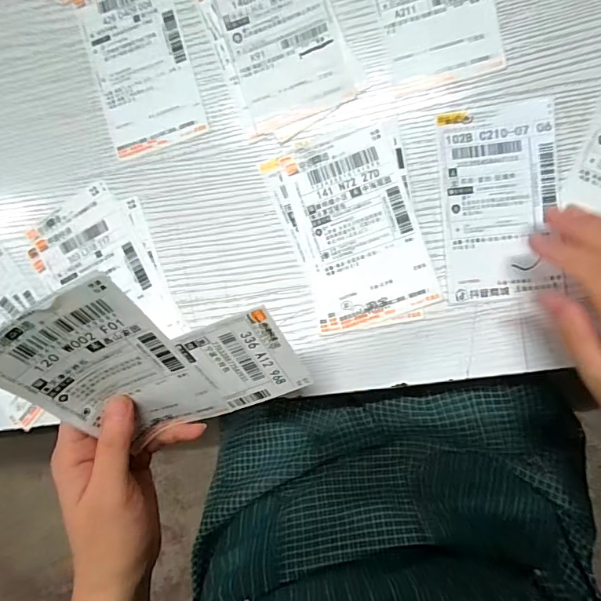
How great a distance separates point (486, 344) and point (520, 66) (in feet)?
0.615

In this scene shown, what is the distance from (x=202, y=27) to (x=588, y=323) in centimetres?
31.9

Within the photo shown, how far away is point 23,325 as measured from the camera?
0.197m

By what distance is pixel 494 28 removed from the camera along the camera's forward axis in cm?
29.0

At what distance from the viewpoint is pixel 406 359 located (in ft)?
1.047

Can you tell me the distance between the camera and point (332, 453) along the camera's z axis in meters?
0.393

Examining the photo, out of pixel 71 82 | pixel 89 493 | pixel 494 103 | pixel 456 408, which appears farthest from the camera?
pixel 456 408

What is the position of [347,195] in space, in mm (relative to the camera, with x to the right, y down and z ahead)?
(34, -75, 312)

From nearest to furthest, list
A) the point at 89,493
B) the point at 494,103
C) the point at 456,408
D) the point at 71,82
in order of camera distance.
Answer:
the point at 89,493, the point at 494,103, the point at 71,82, the point at 456,408

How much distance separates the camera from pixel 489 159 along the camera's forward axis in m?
0.300

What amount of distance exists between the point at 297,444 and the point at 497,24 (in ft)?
1.181

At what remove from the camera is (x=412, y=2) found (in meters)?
0.294

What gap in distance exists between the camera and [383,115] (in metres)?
0.302

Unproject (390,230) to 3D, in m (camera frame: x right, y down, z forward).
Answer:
(0.063, -0.050, 0.310)

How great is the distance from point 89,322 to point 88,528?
0.115 meters

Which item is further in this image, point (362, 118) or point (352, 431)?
point (352, 431)

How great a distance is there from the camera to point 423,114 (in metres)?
0.301

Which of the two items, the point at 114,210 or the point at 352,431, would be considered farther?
the point at 352,431

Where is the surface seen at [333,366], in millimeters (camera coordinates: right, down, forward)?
(24, 49, 328)

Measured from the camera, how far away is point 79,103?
0.328 m

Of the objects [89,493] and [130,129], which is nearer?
[89,493]

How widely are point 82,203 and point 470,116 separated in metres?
0.290

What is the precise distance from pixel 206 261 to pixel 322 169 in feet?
0.358
